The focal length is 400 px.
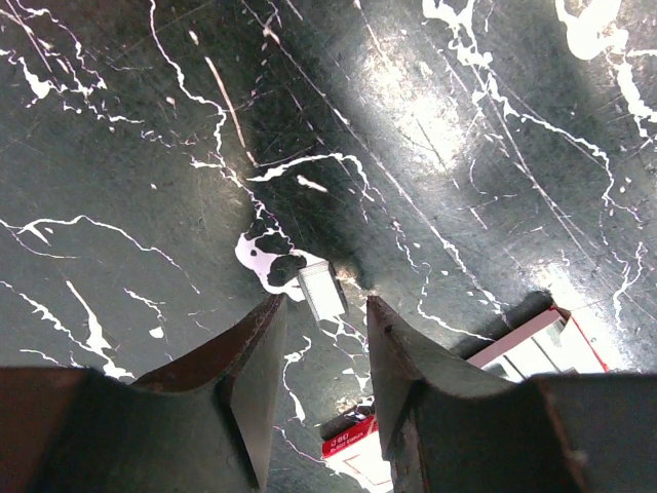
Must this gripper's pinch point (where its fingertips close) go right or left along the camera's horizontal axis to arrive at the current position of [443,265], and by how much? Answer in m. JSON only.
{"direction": "right", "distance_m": 0.046}

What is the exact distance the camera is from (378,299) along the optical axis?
0.136 m

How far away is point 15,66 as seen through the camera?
0.397 feet

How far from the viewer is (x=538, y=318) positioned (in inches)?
6.50

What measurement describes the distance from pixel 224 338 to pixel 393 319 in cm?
4.6

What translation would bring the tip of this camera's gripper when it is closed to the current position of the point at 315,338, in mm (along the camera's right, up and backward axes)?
(-4, -18, -20)

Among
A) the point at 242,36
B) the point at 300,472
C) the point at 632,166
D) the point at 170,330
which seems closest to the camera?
the point at 242,36

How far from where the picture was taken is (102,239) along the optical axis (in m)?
0.147

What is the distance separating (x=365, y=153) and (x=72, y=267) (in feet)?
0.389

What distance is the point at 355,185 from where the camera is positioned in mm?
140

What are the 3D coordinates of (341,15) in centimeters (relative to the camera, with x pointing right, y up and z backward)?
(0.3, 6.9, -11.7)

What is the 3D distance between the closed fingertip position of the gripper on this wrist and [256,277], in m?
0.029

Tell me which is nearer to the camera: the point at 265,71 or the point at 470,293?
the point at 265,71

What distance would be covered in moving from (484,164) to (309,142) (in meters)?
0.061

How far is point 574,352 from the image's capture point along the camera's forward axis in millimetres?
162

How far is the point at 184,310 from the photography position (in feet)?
0.531

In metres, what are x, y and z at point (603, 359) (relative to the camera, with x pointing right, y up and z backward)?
(0.124, -0.050, -0.179)

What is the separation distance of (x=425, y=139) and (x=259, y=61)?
59mm

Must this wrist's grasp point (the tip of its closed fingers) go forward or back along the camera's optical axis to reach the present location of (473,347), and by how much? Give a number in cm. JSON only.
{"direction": "forward", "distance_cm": 2.5}

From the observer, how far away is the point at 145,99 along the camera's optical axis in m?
0.126

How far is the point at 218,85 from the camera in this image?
0.125m

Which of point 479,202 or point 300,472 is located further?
point 300,472

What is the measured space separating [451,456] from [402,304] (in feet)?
0.354

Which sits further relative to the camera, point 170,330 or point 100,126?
point 170,330

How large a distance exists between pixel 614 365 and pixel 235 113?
19.5 cm

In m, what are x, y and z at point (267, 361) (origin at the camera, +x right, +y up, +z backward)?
(-0.017, -0.030, -0.108)

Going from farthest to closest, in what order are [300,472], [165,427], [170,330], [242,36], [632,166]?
[300,472], [170,330], [632,166], [242,36], [165,427]
